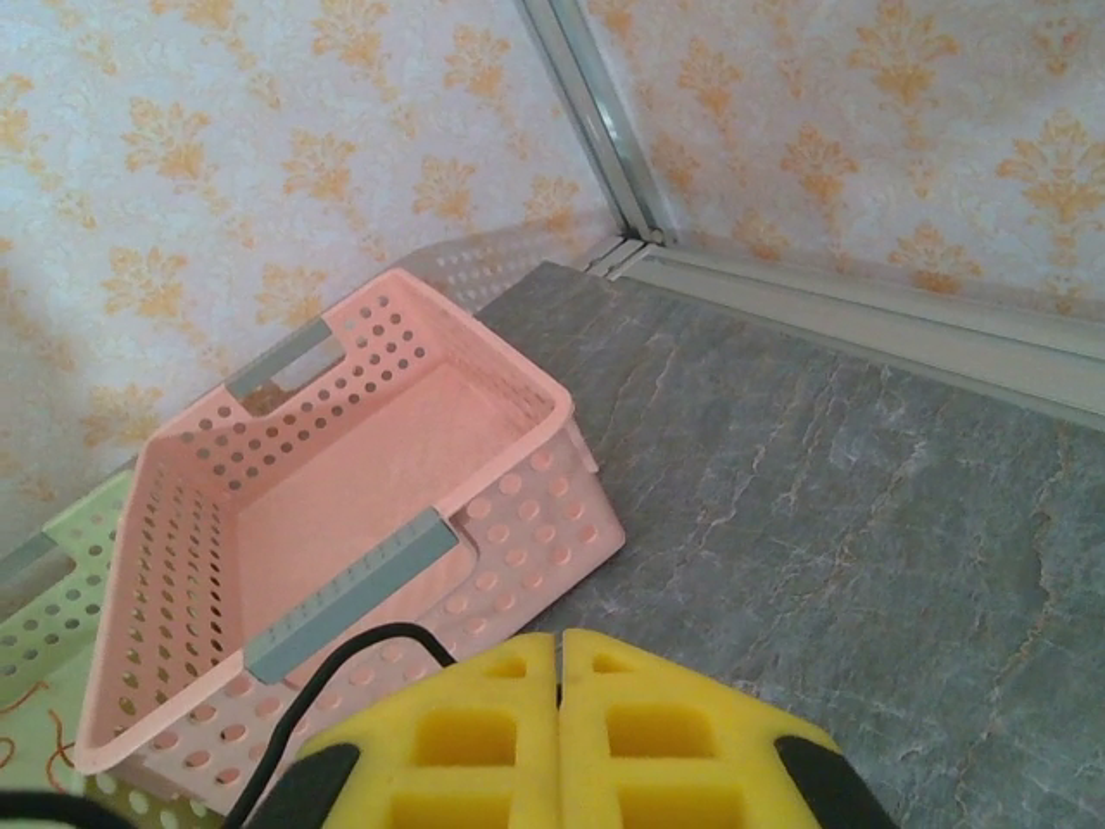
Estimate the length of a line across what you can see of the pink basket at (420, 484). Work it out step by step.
Real size ≈ 20.7 cm
Edge pixels: (85, 705), (551, 380)
Size in the image = √((551 - 85)² + (705 - 380)²) = 568 px
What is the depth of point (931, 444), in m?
0.266
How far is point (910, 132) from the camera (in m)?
0.348
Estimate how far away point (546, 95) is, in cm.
54.0
